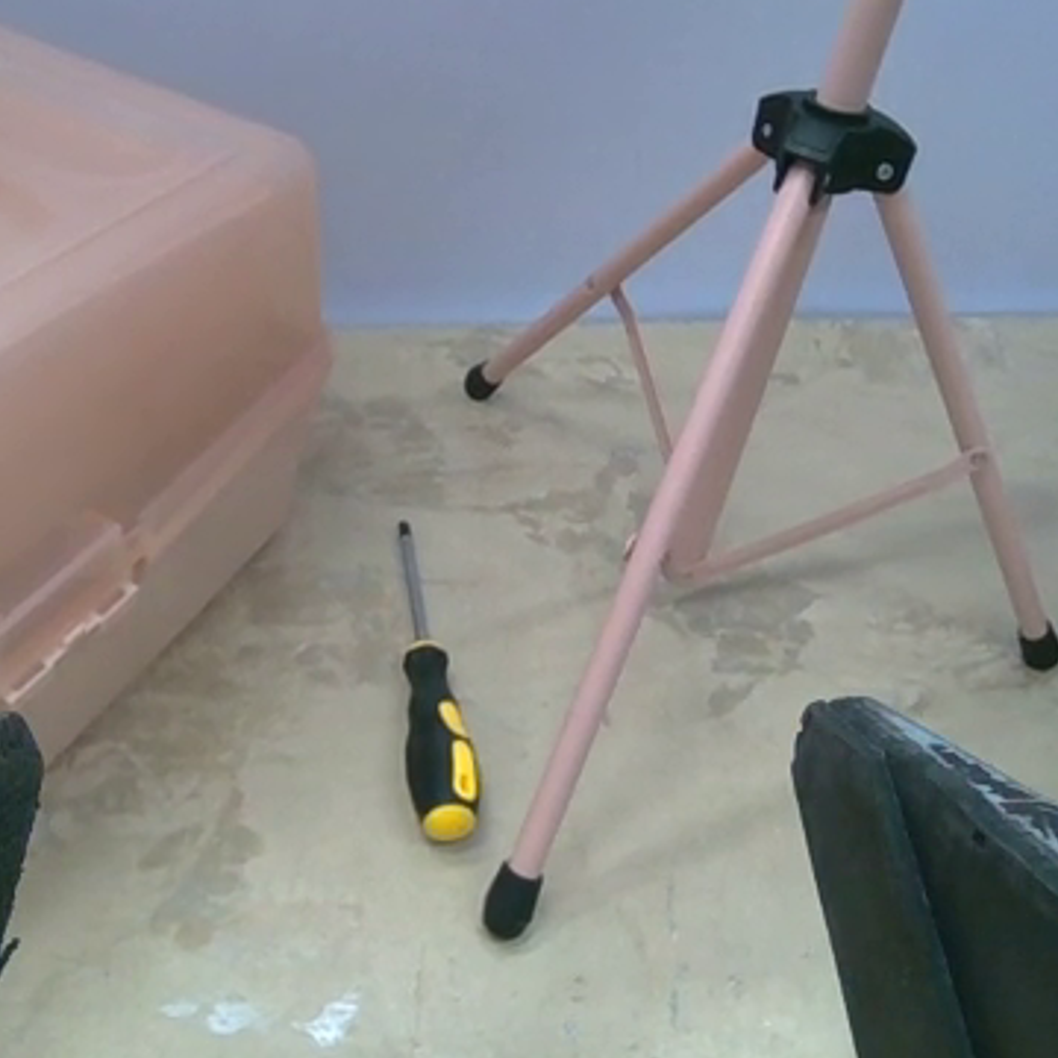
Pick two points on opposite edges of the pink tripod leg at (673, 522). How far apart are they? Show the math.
Actual size ≈ 30.4 cm
Endpoints: (502, 939), (810, 189)
Apparent size = √((810 - 502)² + (939 - 189)²) = 811 px
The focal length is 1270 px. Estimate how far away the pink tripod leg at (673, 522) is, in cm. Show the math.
Distance = focal length × actual size / apparent size = 1270 × 30.4 / 811 = 47.6 cm
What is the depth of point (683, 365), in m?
0.834
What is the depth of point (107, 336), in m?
0.427
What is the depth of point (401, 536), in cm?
65.8
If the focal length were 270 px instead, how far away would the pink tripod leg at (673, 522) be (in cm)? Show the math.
Distance = focal length × actual size / apparent size = 270 × 30.4 / 811 = 10.1 cm
